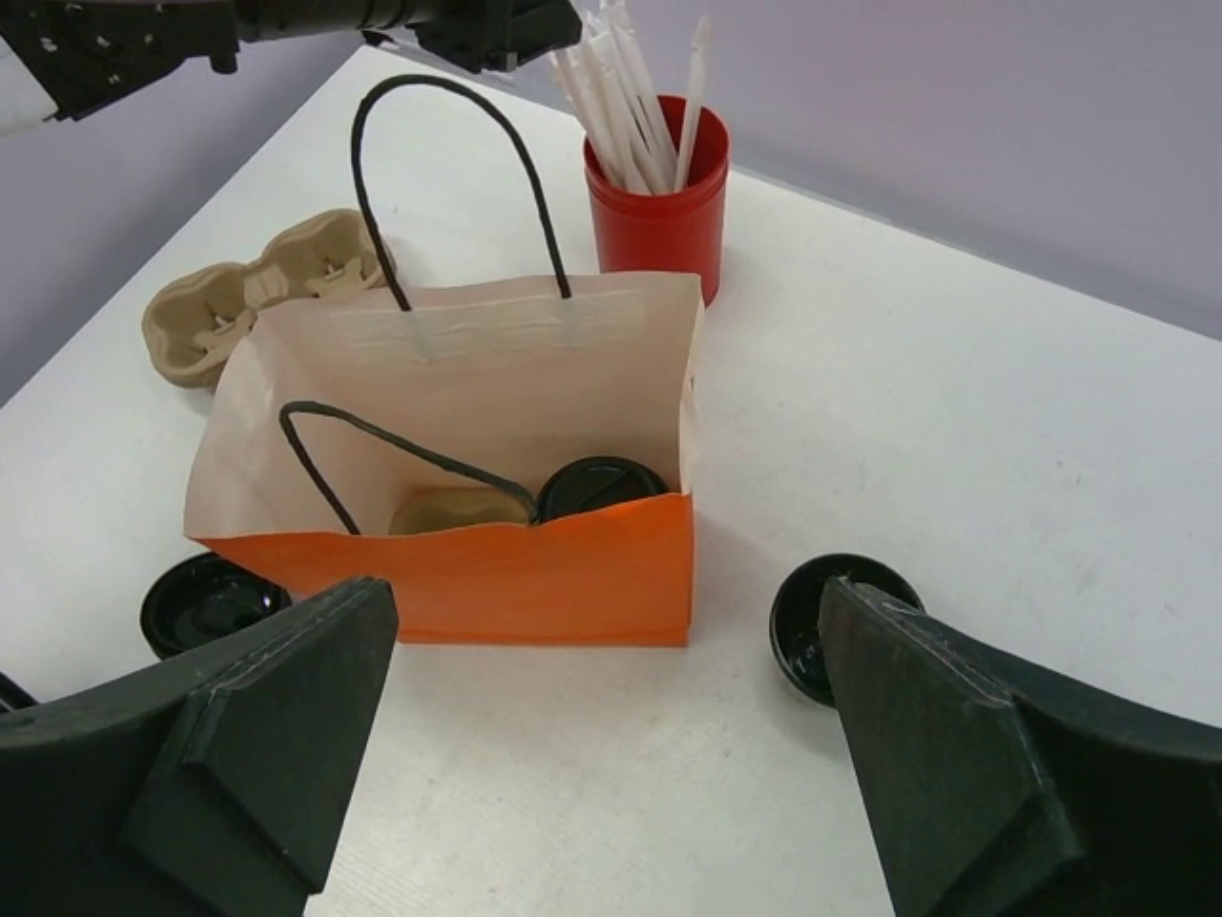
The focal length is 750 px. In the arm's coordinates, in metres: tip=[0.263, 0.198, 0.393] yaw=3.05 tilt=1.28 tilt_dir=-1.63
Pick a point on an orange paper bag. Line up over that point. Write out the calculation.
Orange paper bag: pixel (459, 574)
Spot straight below the gripper: (650, 718)
Offset right in the image ~ -0.082 m
Offset up in the image ~ 0.048 m
Image right, in the arm's axes = (cos(yaw), sin(yaw)) = (cos(3.05), sin(3.05)) = (-0.996, 0.091)
Image up, in the arm's axes = (-sin(yaw), cos(yaw)) = (-0.091, -0.996)
Move = offset right * image right + offset up * image up = -0.082 * (-0.996, 0.091) + 0.048 * (-0.091, -0.996) = (0.077, -0.055) m
New position = tip + move = (0.263, 0.198) + (0.077, -0.055) = (0.340, 0.143) m
Distance to move = sqrt(0.077**2 + (-0.055)**2) = 0.095 m
Lined up before moving (within 0.02 m)? 0.095 >= 0.02, so no
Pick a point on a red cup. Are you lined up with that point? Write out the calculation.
Red cup: pixel (659, 201)
Spot straight below the gripper: (650, 718)
Offset right in the image ~ 0.017 m
Offset up in the image ~ 0.332 m
Image right, in the arm's axes = (cos(yaw), sin(yaw)) = (cos(3.05), sin(3.05)) = (-0.996, 0.091)
Image up, in the arm's axes = (-sin(yaw), cos(yaw)) = (-0.091, -0.996)
Move = offset right * image right + offset up * image up = 0.017 * (-0.996, 0.091) + 0.332 * (-0.091, -0.996) = (-0.047, -0.329) m
New position = tip + move = (0.263, 0.198) + (-0.047, -0.329) = (0.216, -0.131) m
Distance to move = sqrt((-0.047)**2 + (-0.329)**2) = 0.332 m
Lined up (within 0.02 m)? 0.332 >= 0.02, so no
